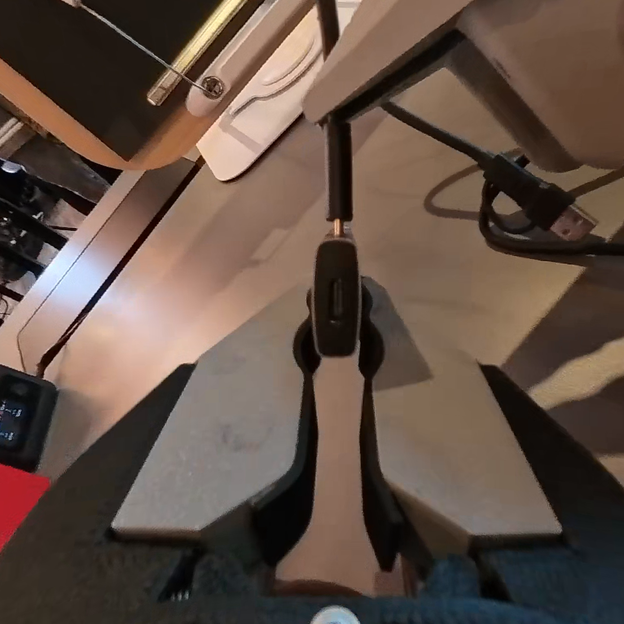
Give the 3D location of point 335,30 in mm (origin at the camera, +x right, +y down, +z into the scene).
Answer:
(6, -69, 113)

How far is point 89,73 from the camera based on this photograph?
0.26 m

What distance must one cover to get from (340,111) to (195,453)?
0.289ft

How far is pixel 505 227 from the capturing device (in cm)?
19.7

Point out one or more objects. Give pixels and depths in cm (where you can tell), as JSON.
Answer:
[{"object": "cable plug", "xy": [338, 184]}, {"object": "small black hub", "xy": [334, 301], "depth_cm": 9.2}]

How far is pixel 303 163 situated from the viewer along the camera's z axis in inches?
12.89

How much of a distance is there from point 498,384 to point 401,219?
0.17m

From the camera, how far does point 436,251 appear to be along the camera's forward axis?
0.22 m

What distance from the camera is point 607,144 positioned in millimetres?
95

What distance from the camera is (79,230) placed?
1.800 feet

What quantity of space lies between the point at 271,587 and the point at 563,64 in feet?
0.65

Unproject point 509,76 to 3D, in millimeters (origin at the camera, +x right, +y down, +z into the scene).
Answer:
(42, -50, 95)

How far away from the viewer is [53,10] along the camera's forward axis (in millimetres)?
244

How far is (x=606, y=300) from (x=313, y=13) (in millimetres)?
388

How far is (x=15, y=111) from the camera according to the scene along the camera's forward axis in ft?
4.62
